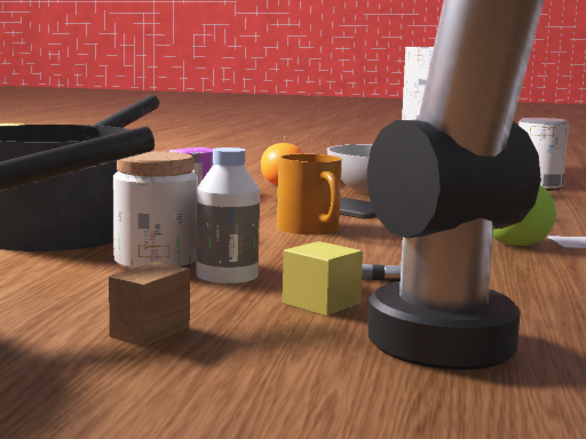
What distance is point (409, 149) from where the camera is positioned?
557 millimetres

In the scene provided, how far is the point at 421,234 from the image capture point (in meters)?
0.565

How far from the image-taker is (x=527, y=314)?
0.691 m

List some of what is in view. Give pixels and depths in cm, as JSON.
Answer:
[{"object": "jar", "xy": [155, 209], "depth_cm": 75.5}, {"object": "block", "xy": [322, 278], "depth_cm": 66.2}, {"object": "pot", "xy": [49, 202], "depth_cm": 82.8}]

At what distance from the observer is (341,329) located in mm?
636

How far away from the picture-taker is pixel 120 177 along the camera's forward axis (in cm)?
76.3

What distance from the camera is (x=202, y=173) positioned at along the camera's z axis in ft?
3.773

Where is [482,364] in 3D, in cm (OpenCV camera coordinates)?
(12.7, 9.7, 56.5)

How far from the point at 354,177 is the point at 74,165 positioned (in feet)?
2.011

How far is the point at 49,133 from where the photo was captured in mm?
1000

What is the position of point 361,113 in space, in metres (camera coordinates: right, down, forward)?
(0.235, -0.368, 2.849)

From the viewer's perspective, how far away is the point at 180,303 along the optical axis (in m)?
0.611
